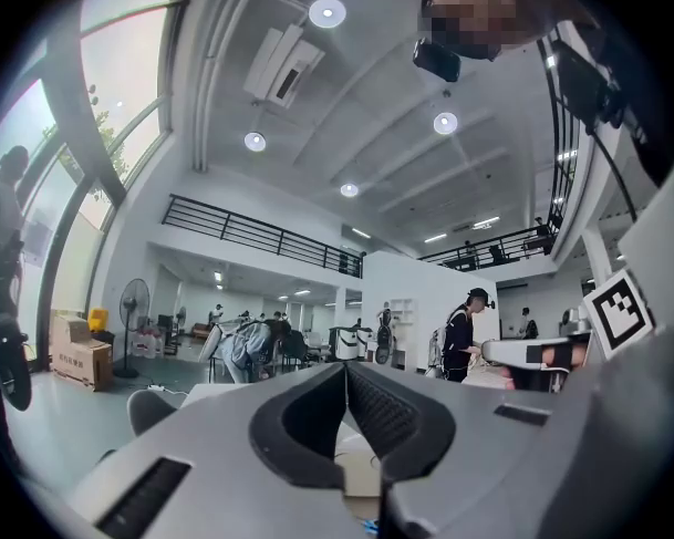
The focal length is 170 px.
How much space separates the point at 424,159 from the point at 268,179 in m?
4.54

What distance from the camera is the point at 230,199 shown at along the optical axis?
12.037 ft

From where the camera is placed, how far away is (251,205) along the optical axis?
13.020 feet

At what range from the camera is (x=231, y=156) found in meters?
3.78

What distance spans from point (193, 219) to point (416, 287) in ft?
18.05

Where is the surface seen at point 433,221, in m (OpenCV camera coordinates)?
(4.057, -2.044, 6.366)

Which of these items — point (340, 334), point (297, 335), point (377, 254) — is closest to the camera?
point (297, 335)

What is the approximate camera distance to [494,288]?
250.0 cm

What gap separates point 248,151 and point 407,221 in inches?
248.75

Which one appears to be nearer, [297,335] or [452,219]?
[297,335]

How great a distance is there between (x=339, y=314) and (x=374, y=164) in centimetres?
460.5

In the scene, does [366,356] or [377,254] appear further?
[377,254]

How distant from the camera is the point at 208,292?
5.42 m

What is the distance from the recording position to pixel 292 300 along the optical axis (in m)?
7.41

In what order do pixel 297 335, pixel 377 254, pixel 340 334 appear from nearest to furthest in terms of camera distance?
pixel 297 335 < pixel 340 334 < pixel 377 254

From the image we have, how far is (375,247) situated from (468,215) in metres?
4.21

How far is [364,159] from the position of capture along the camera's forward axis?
14.403 feet

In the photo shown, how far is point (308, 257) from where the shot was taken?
4627 millimetres

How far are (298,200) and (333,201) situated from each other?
4.209 feet

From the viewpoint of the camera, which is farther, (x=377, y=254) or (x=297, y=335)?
(x=377, y=254)

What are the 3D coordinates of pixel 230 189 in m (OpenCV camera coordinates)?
(-2.754, -2.090, 3.716)

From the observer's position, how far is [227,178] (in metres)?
3.70

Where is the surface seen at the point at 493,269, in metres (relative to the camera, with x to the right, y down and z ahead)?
(3.922, -0.035, 3.285)
